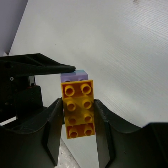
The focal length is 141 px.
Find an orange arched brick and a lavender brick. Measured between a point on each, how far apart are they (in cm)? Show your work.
Orange arched brick: at (77, 108), depth ≈ 14.4 cm
Lavender brick: at (72, 73), depth ≈ 16.6 cm
Difference in the image plane ≈ 3.7 cm
Depth difference = 16.6 − 14.4 = 2.2 cm
Distance = √(difference in the image plane² + depth difference²) = √(3.7² + 2.2²) = 4.3 cm
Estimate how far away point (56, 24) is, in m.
0.491
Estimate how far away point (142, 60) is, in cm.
30.8
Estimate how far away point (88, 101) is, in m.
0.140
